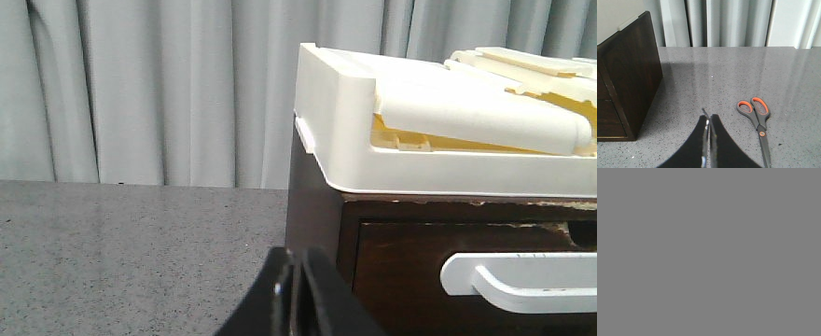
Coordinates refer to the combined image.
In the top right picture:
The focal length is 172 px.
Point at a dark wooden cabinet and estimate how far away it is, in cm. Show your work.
Location: (631, 70)
Endpoints: (629, 24), (629, 141)
Size in pixels = 141 - 24 = 117 px
True size: about 23.6 cm
Distance from the camera = focal length * true size / size in pixels = 172 * 23.6 / 117 = 34.7 cm
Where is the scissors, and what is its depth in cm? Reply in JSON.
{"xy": [759, 121], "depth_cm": 39.3}
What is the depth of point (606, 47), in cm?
26.1
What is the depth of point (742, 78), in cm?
55.2
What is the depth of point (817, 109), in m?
0.43
